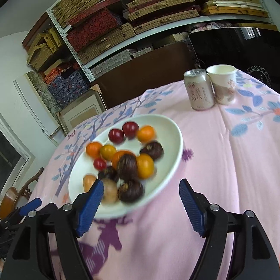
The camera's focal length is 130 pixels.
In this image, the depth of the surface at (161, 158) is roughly 234 mm.
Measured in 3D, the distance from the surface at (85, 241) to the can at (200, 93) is 381 mm.
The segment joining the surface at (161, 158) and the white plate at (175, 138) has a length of 44 mm.
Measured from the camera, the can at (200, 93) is 263 mm away.
